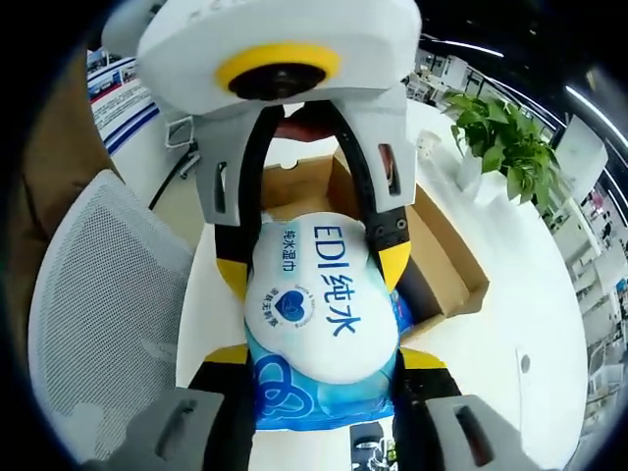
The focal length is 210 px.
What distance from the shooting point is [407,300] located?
229 millimetres

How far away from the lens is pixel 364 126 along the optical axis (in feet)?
0.247

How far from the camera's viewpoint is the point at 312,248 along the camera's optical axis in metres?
0.117

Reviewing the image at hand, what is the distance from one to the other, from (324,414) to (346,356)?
0.033 m

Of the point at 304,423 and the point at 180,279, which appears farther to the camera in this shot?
the point at 180,279

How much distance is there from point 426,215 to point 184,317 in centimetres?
43.2

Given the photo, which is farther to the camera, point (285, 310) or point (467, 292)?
point (467, 292)

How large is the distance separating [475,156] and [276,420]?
580mm

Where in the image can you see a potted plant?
[500, 147]

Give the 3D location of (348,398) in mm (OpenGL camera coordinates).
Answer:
(11, -66, -76)

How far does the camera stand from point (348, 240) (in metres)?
0.121

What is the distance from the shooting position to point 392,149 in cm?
8.2

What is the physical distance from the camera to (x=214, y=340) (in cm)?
22.7

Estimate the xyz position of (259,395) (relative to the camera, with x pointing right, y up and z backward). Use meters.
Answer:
(-0.030, -0.066, -0.075)

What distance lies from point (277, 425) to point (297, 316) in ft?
0.205

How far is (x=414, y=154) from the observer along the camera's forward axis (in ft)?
0.273

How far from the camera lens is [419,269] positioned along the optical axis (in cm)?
21.1
